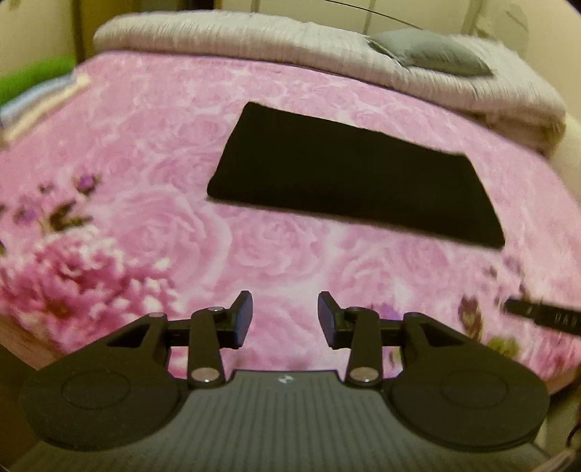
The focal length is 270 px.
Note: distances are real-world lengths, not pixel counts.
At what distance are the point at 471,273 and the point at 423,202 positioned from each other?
0.393 feet

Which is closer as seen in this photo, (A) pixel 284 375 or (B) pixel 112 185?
(A) pixel 284 375

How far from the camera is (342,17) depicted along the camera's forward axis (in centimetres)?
151.1

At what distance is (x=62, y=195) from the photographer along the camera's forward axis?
0.258 metres

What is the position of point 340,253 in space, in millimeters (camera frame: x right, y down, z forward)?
(59, 17, 279)

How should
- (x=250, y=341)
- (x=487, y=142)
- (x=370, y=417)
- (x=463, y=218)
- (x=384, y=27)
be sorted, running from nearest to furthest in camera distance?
(x=370, y=417), (x=250, y=341), (x=463, y=218), (x=487, y=142), (x=384, y=27)

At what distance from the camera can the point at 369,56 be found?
0.665 m

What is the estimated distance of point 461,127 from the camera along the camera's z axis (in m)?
0.657

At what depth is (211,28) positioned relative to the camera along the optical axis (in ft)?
2.053

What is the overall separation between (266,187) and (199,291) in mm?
146

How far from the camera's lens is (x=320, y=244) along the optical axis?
0.281m

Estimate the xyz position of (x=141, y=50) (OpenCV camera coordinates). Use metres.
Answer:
(-0.492, -0.646, 0.683)

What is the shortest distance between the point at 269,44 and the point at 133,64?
1.363 feet

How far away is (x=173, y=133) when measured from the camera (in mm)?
387

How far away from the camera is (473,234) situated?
1.062 ft

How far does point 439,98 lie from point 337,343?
930 millimetres

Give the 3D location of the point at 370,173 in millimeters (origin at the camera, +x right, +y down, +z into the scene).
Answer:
(123, -90, 364)

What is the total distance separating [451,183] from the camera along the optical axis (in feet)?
1.285

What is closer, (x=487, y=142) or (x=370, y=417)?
(x=370, y=417)

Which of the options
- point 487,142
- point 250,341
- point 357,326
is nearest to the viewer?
point 357,326

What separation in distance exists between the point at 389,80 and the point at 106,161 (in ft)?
2.573

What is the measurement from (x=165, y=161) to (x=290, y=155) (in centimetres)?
17.1

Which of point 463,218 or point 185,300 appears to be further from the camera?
point 463,218
